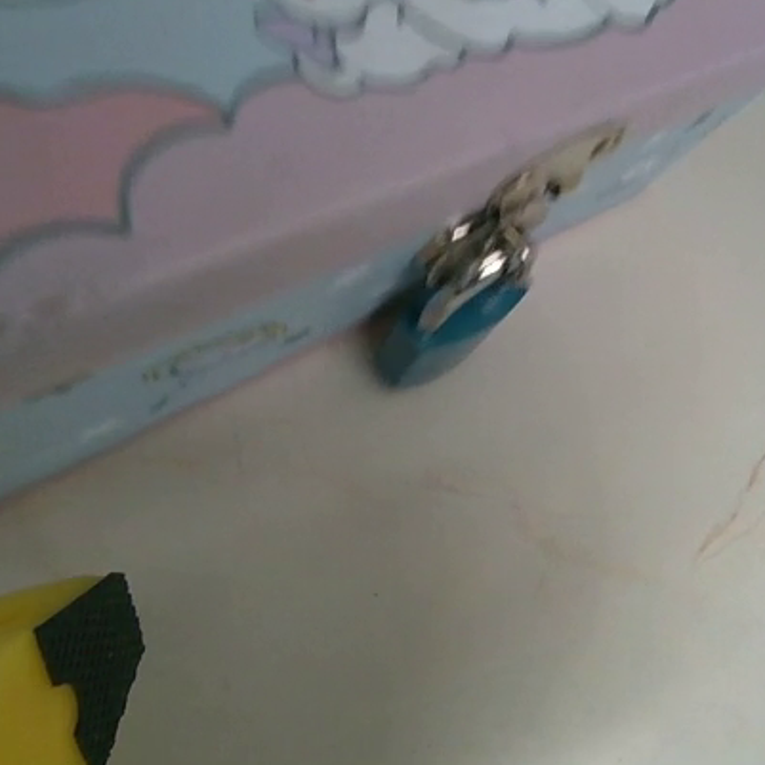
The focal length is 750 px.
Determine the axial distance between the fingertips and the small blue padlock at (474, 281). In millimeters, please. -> 34 millimeters
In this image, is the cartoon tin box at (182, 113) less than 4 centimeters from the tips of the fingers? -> no
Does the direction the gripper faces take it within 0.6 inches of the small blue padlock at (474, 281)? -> no
